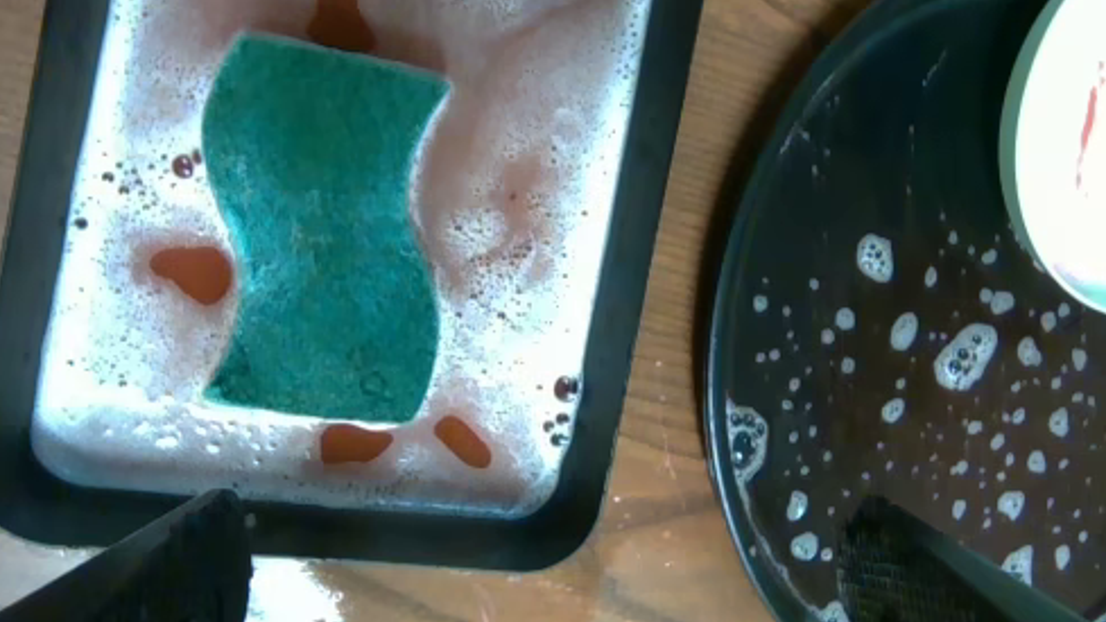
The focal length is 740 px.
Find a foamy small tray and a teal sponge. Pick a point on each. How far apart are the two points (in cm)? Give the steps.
Foamy small tray: at (55, 496), depth ≈ 21.6 cm
Teal sponge: at (317, 111), depth ≈ 22.4 cm
Gap in the image plane ≈ 13.8 cm
Depth gap = 22.4 - 21.6 = 0.8 cm
Distance = √(gap in the image plane² + depth gap²) = √(13.8² + 0.8²) = 13.8 cm
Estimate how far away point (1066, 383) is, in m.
0.357
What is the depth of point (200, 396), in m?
0.237
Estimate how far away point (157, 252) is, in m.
0.230
